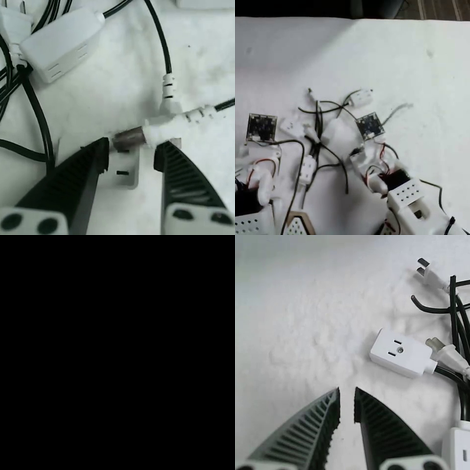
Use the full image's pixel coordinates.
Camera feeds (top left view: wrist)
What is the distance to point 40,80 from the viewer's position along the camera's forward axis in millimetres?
156

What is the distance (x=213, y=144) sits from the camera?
0.139 m

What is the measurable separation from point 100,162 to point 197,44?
4.07 inches

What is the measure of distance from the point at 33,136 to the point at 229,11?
0.530 feet

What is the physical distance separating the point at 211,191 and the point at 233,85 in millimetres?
85

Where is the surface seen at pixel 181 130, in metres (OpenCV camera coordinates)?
(0.037, 0.007, 0.127)

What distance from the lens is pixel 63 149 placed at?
5.75 inches

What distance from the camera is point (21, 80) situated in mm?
151

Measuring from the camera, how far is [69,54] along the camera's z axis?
0.136 meters

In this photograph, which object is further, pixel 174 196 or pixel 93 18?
pixel 93 18

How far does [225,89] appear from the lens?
0.474 ft

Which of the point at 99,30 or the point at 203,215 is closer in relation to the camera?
the point at 203,215

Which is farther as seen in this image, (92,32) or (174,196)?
(92,32)

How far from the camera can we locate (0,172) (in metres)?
0.147

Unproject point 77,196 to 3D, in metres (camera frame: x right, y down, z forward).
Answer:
(-0.016, 0.032, 0.089)

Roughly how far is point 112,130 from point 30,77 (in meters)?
0.070

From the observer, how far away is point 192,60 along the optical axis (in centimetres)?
15.0
